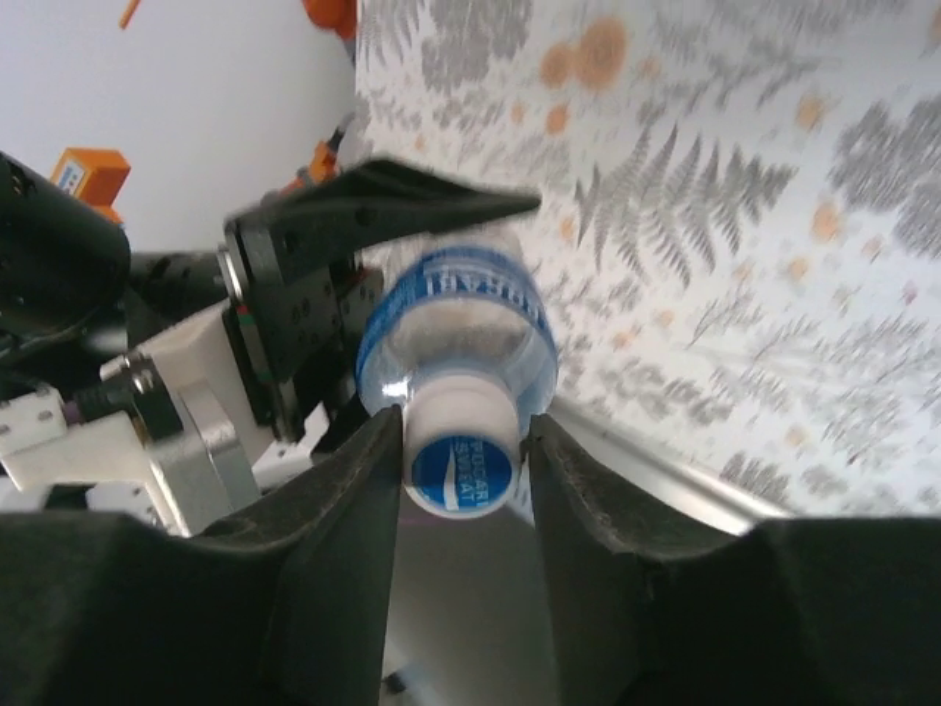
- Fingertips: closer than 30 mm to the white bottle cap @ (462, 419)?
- yes
